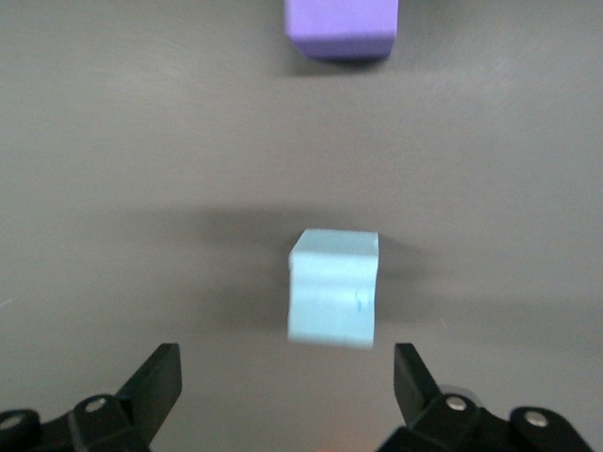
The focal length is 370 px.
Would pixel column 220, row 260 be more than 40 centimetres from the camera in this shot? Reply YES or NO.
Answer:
NO.
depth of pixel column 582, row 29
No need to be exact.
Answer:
Approximately 23 centimetres.
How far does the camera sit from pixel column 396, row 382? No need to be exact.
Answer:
Approximately 15 centimetres.
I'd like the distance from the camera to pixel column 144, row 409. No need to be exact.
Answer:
Approximately 12 centimetres.
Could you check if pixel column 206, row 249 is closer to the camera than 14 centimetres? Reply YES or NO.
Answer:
NO.
